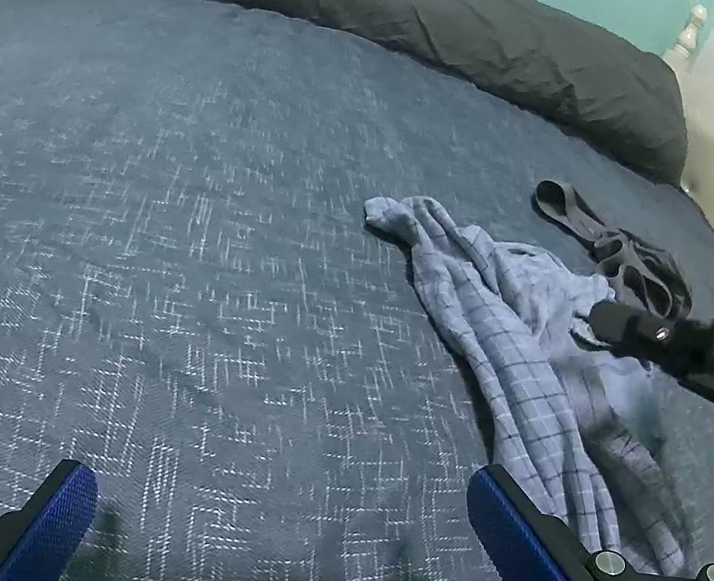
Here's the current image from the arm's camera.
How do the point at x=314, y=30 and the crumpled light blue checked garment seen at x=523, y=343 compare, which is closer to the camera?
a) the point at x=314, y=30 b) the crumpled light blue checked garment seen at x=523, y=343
b)
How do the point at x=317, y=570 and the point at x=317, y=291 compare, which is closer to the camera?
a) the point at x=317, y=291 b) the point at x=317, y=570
b)
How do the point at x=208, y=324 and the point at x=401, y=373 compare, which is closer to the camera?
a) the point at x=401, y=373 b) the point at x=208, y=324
b)
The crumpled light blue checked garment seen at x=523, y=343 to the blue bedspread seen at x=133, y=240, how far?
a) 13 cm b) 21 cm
b)
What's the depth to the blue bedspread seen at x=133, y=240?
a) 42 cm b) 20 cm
b)
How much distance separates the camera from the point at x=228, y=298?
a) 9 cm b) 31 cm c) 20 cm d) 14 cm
c)
